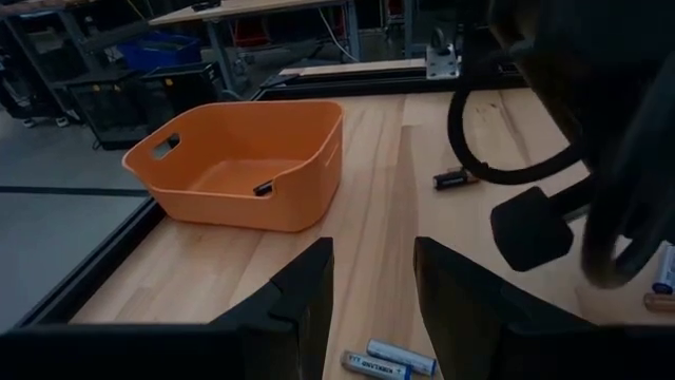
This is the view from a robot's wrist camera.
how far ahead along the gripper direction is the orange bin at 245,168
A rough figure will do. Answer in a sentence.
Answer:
For the fingertips to be even with the orange bin at 245,168, the arm must advance 32 centimeters.
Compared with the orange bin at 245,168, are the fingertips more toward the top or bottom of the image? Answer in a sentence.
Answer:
The fingertips are closer to the bottom edge than the orange bin at 245,168.
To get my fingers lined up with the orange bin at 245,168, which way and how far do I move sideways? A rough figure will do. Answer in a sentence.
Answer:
The lateral move that lines the hand up with the orange bin at 245,168 is 13 centimeters to the left.
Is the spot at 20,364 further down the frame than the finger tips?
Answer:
Yes.
